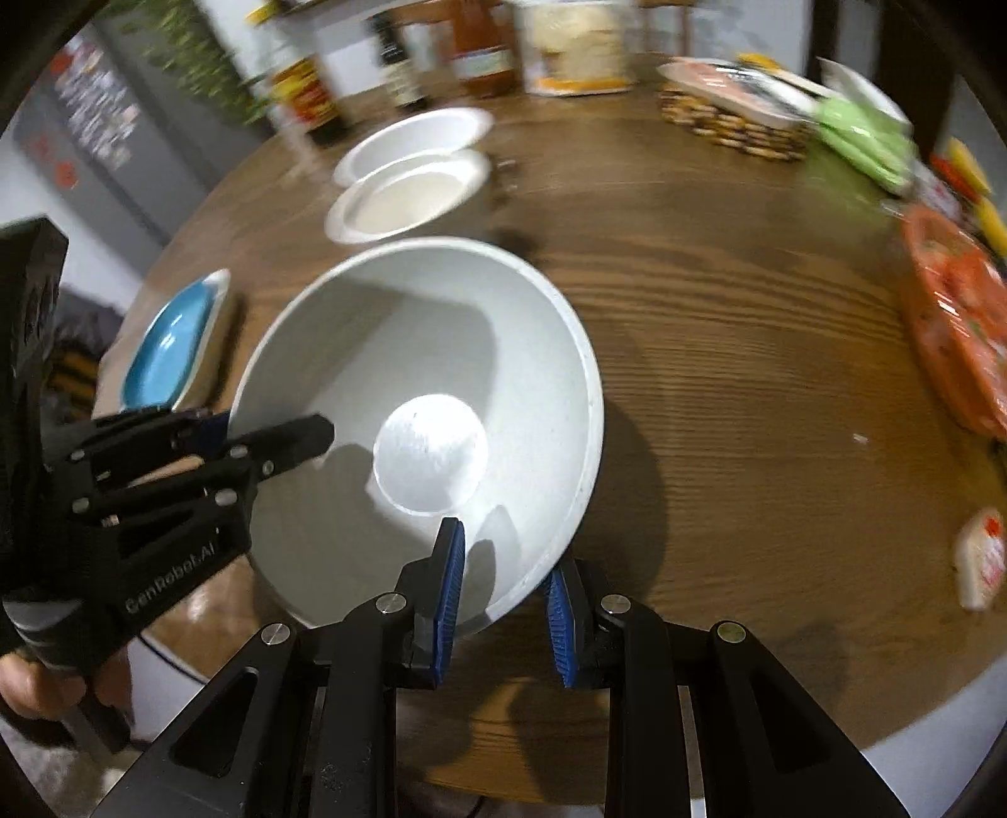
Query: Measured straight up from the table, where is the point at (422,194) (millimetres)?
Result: about 42 millimetres
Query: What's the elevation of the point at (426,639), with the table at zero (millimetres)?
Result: about 89 millimetres
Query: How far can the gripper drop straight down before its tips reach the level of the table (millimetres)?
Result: about 32 millimetres
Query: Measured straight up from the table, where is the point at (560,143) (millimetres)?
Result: about 0 millimetres
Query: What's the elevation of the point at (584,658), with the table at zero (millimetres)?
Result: about 85 millimetres
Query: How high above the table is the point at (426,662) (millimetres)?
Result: about 92 millimetres
